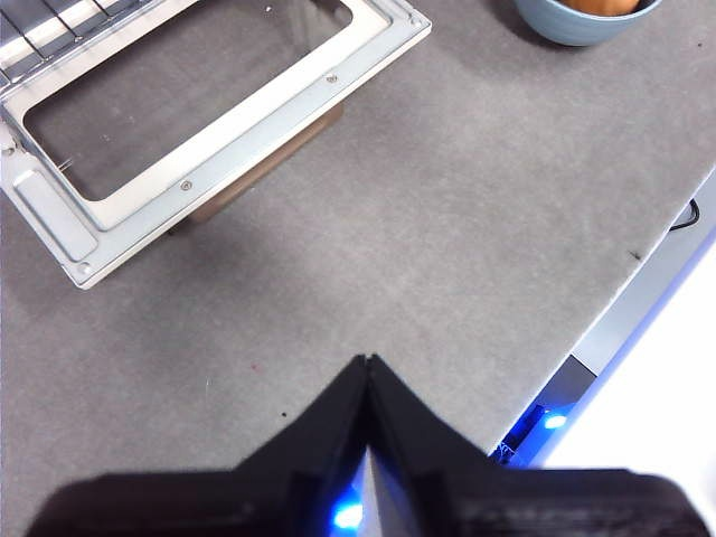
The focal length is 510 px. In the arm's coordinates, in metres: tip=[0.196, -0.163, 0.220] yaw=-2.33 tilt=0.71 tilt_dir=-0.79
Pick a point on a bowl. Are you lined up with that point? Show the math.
Bowl: at (571, 25)
Where the gripper would land, going straight down: (361, 431)
Error right in the picture ≈ 0.154 m
Error up in the picture ≈ 0.280 m
Picture right, in the arm's axes = (cos(yaw), sin(yaw)) = (cos(-2.33), sin(-2.33)) = (-0.688, -0.725)
Picture up, in the arm's axes = (-sin(yaw), cos(yaw)) = (0.725, -0.688)
Move = error right × picture right + error up × picture up = 0.154 × (-0.688, -0.725) + 0.280 × (0.725, -0.688) = (0.097, -0.304) m
Goal = tip + move = (0.196, -0.163) + (0.097, -0.304) = (0.293, -0.467) m
Distance to move = √(0.097² + (-0.304)²) = 0.319 m
Lined up (within 0.02 m)? 0.319 ≥ 0.02, so no
